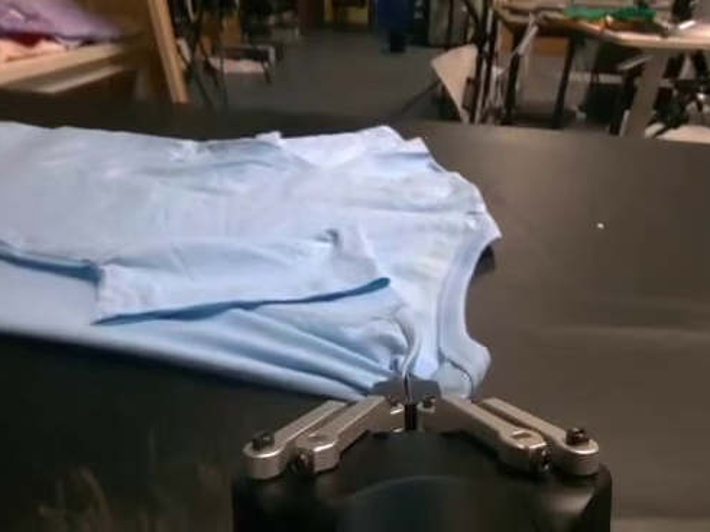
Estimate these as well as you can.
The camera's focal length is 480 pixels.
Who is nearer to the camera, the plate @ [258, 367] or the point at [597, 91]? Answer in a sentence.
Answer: This image doesn't seem to have a plate in it.
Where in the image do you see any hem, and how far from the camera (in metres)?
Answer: [412, 356], 0.255 m
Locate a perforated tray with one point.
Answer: I can't find the perforated tray in this picture.
